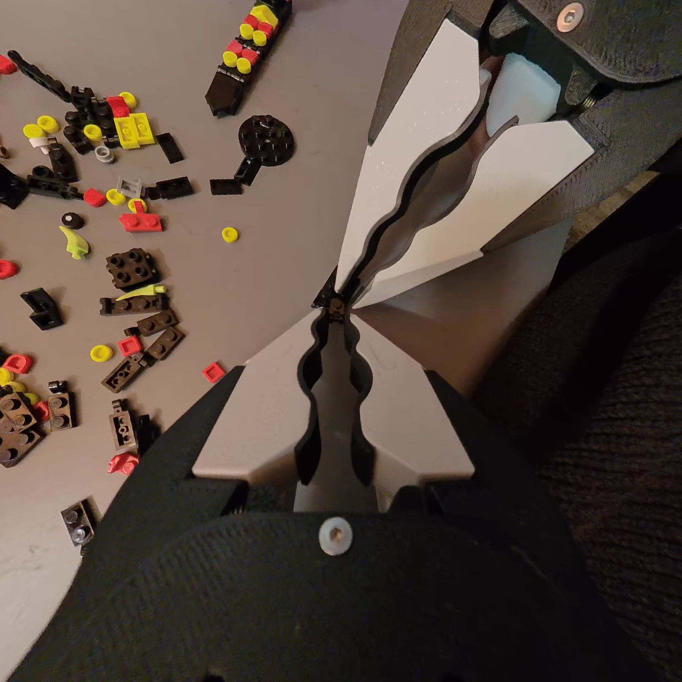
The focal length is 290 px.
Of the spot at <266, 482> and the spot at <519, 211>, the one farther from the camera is the spot at <519, 211>.
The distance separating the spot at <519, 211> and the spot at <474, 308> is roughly 0.088 meters.
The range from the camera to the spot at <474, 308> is 0.181 meters.
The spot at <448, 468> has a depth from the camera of 0.065 meters.
